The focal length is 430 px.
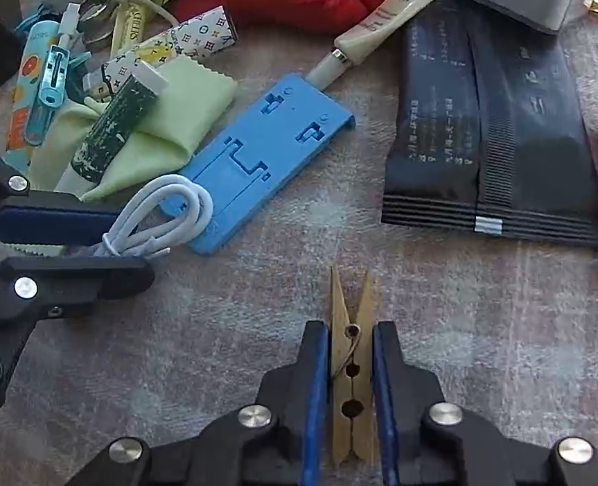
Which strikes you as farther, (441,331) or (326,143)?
(326,143)

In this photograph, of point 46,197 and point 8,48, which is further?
point 8,48

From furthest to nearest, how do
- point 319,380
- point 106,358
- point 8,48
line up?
point 8,48
point 106,358
point 319,380

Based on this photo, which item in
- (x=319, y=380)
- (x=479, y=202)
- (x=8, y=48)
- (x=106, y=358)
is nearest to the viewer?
(x=319, y=380)

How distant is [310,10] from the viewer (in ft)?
0.526

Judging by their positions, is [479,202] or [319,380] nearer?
[319,380]

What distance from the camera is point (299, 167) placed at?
151 millimetres

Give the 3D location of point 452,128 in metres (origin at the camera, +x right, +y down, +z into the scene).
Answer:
(0.049, -0.037, 0.128)

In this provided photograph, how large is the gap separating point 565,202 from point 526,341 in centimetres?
4.9

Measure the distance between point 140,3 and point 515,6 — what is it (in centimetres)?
19.3

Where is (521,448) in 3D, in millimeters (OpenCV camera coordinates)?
(42, 41, 68)

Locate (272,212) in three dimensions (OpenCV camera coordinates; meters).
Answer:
(-0.009, -0.011, 0.153)

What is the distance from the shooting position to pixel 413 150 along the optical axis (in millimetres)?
129

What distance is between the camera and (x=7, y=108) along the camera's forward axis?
0.225 meters

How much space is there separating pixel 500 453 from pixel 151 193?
12.8cm

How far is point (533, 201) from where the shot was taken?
123mm

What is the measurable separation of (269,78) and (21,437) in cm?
19.1

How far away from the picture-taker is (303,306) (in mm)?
137

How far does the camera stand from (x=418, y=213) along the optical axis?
128 mm

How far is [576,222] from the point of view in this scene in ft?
0.398

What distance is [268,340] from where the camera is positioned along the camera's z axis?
136 millimetres

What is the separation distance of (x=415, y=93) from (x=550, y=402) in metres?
0.111

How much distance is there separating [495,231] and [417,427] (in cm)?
7.3
